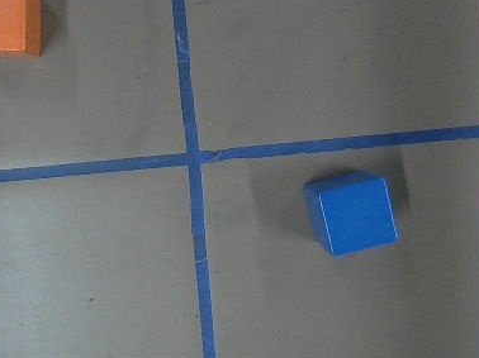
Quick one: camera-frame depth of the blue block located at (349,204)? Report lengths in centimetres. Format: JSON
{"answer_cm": 42}
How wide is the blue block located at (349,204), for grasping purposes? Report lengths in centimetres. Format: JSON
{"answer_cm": 6}
